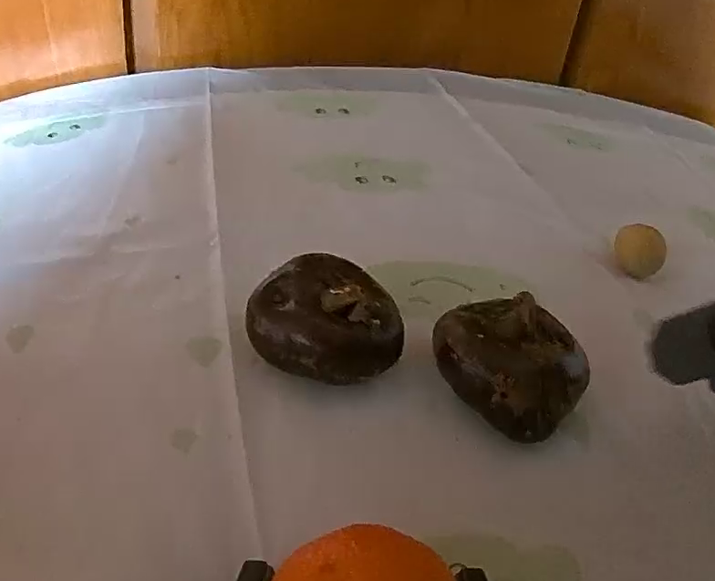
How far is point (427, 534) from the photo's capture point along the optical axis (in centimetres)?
12.7

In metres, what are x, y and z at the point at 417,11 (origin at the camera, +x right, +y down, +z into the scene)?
(0.048, -0.241, 0.432)

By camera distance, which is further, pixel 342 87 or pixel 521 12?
pixel 521 12

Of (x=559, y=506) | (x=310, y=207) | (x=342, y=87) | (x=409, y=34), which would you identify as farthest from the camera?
(x=409, y=34)

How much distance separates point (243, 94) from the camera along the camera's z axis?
355 millimetres

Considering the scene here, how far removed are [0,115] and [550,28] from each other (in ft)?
1.498

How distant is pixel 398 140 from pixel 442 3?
20.2 centimetres

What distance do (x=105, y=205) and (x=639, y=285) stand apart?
0.244 m

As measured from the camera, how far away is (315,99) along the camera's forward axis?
0.358 metres

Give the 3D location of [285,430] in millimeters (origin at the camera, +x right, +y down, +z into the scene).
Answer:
(-20, 38, 148)

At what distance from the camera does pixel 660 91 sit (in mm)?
526

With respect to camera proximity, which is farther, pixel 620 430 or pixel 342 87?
pixel 342 87

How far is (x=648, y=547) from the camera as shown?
0.424ft

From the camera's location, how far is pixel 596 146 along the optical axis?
37.9 centimetres

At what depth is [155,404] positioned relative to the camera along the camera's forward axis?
0.488 feet

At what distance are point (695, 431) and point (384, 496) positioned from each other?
11.9cm

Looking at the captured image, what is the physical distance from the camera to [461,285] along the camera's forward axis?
0.703 ft

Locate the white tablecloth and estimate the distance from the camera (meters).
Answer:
[74, 364], 0.157 meters
